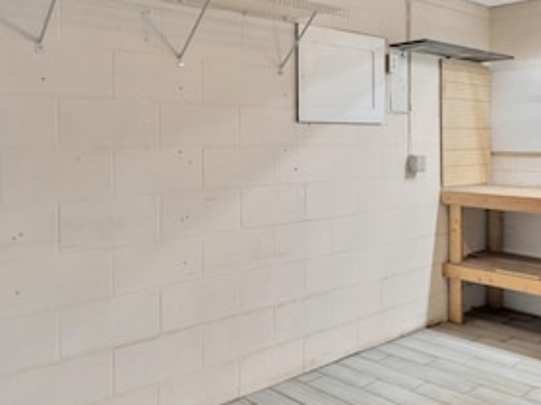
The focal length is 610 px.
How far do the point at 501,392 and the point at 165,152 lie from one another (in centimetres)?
207

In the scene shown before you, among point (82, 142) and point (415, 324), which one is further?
point (415, 324)

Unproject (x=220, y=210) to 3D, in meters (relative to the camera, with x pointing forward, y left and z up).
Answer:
(3.11, 0.23, -0.03)

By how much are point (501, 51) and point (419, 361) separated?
244 cm

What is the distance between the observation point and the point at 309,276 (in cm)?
352

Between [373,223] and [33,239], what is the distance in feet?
6.52

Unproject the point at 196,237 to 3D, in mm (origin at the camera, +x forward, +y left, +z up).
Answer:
(3035, 332, -156)

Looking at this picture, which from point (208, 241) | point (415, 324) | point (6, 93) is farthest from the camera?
point (415, 324)

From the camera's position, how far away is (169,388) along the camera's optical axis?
9.91 feet

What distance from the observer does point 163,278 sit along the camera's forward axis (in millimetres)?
2950

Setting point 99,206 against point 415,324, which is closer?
point 99,206

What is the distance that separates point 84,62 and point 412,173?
2225mm

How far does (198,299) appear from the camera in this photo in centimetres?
307

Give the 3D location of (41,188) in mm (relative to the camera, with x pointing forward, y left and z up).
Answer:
(2604, 883, 67)

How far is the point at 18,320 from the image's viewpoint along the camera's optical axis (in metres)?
2.61

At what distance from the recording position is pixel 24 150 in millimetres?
2555

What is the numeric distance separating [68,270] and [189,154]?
715 millimetres

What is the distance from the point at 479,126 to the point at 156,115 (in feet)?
8.84

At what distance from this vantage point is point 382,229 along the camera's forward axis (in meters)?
3.89

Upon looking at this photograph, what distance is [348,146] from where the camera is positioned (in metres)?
3.64

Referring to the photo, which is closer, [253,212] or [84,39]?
[84,39]

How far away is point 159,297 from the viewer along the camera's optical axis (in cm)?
295

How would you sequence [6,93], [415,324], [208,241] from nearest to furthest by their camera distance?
[6,93] → [208,241] → [415,324]
